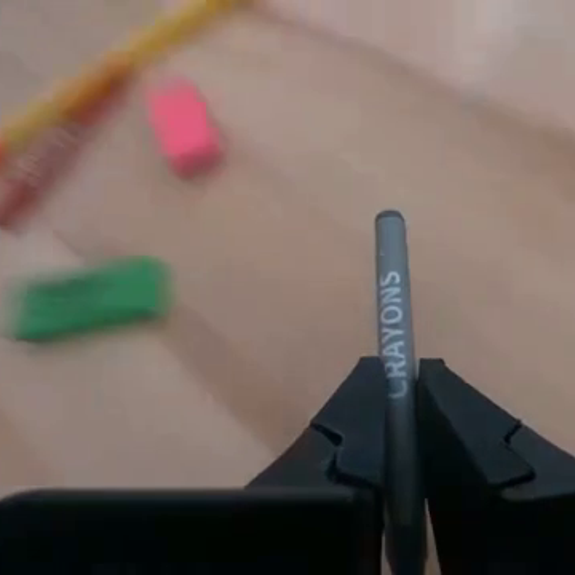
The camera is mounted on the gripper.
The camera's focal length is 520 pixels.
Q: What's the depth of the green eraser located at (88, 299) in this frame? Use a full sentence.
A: Measured from the camera, the green eraser located at (88, 299) is 16.2 cm away.
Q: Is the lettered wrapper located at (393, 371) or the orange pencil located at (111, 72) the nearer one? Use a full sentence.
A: Weighing the lettered wrapper located at (393, 371) against the orange pencil located at (111, 72) for camera distance, the nearer is the lettered wrapper.
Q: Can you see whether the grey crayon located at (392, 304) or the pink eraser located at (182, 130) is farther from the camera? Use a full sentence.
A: Comparing the grey crayon located at (392, 304) with the pink eraser located at (182, 130), the object at greater depth is the pink eraser.
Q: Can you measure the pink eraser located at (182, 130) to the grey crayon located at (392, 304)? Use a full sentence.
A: Measured in 3D, the distance from the pink eraser located at (182, 130) to the grey crayon located at (392, 304) is 12.8 cm.
